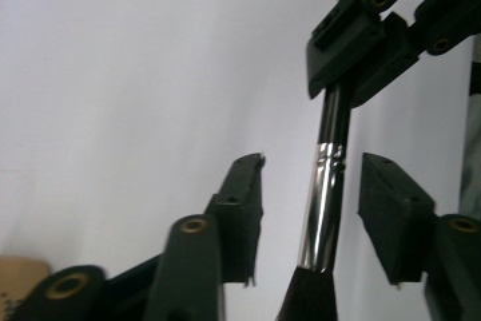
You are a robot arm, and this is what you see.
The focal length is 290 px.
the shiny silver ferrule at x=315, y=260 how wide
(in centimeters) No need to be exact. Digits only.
1
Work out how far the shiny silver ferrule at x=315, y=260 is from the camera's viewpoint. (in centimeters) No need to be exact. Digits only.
10
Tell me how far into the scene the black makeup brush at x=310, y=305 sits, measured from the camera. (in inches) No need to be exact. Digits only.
4
